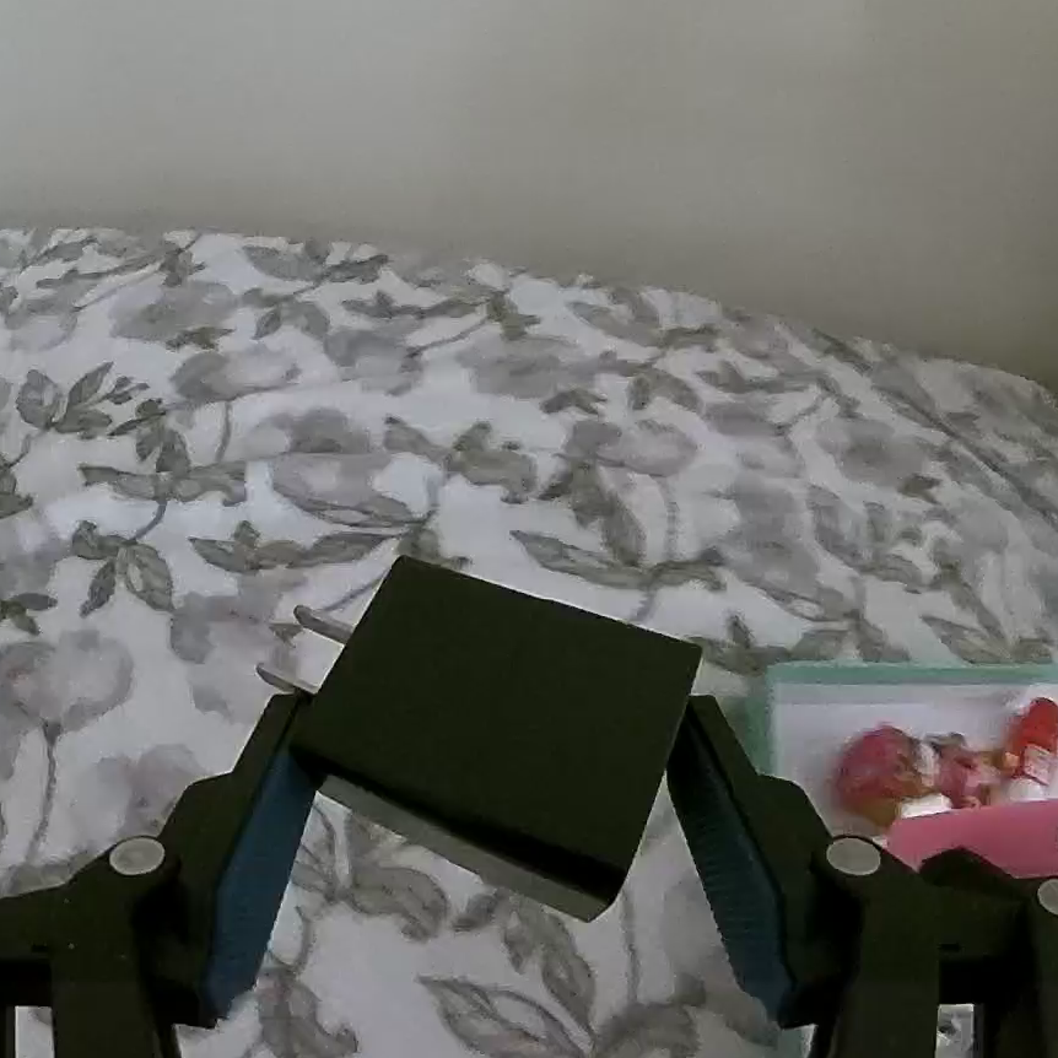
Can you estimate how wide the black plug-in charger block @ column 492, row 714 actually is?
5.1 cm.
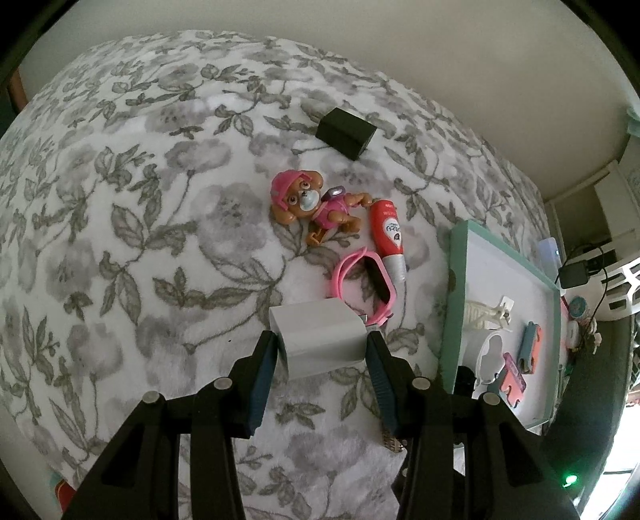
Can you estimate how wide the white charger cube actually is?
4.1 cm.
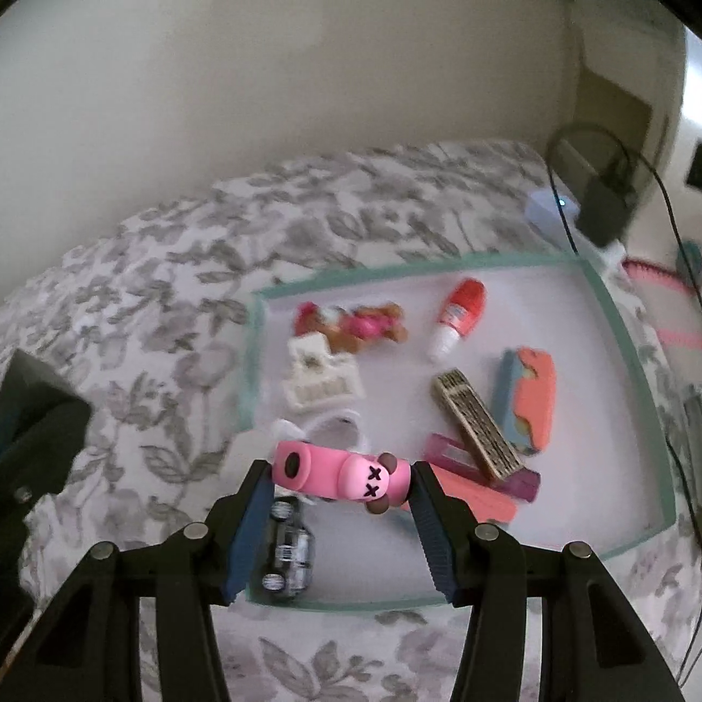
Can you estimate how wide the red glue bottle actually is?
2.5 cm.
